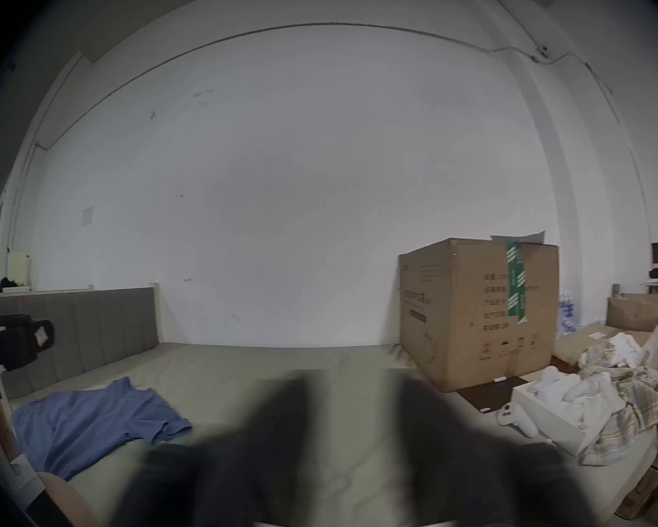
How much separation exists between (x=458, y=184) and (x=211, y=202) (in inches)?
60.89

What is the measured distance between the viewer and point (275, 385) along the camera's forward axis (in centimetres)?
73.2

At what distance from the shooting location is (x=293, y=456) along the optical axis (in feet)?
1.210

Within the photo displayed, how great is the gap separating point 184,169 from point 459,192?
1818 millimetres

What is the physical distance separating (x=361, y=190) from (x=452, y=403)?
1.127 m

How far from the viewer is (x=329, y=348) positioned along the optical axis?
1.185m

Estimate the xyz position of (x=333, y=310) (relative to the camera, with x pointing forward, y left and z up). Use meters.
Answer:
(1.229, -0.024, -0.256)

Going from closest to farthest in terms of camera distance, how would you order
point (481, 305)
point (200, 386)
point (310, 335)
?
point (481, 305)
point (200, 386)
point (310, 335)

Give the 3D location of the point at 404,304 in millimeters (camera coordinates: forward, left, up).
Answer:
(1116, -385, -209)

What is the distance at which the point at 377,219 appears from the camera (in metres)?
1.251

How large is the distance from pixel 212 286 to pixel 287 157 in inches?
34.88

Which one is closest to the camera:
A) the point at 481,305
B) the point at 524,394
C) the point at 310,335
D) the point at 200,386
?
the point at 524,394

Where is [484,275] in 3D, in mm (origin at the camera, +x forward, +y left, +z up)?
(608, -488, -31)

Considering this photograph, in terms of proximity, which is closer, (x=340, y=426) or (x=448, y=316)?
(x=340, y=426)

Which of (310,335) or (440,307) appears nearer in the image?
(440,307)

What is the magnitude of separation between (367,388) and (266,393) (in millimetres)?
343

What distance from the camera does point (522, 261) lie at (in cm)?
60.1

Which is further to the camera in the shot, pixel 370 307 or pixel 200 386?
pixel 370 307

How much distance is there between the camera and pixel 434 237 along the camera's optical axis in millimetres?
1236

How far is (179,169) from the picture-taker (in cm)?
130.9

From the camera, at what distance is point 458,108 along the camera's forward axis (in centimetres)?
126.6

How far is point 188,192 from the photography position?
1.297 m

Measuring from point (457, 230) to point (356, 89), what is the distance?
1.183m
